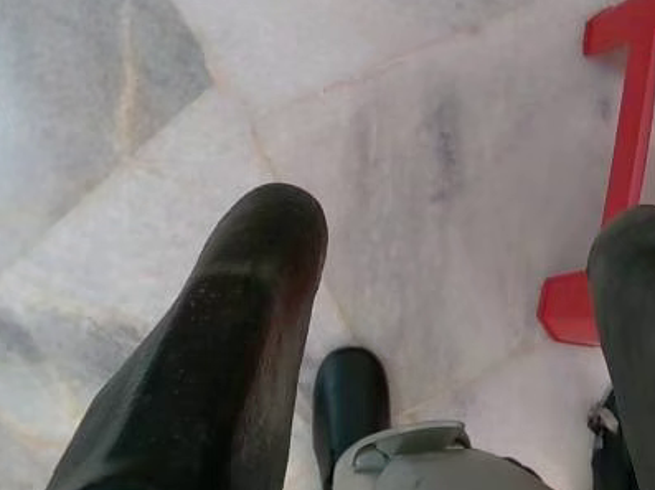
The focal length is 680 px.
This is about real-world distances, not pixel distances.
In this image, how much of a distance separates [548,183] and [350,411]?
0.293 m

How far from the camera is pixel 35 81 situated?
648 mm

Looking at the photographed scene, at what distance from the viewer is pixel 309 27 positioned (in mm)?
652

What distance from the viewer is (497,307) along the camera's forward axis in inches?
25.44

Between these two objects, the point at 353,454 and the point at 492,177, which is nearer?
the point at 353,454

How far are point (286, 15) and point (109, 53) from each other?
0.555 ft

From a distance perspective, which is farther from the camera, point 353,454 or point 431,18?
point 431,18

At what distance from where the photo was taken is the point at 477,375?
643 millimetres

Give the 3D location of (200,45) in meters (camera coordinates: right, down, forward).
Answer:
(-0.121, -0.191, 0.648)

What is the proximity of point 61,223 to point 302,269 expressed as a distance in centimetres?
60.2

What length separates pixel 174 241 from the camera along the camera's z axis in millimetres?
644

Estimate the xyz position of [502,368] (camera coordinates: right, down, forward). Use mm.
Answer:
(169, 120, 644)

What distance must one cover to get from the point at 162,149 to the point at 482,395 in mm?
383

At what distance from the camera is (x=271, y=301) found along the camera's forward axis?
0.245ft

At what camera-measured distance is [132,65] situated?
0.648 meters

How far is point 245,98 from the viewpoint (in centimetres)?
64.7

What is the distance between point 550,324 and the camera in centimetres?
62.8

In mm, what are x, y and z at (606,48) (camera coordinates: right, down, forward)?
(269, -190, 616)

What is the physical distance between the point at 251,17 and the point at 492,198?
294 millimetres

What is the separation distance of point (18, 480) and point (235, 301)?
0.656 m

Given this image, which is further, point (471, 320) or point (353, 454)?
point (471, 320)
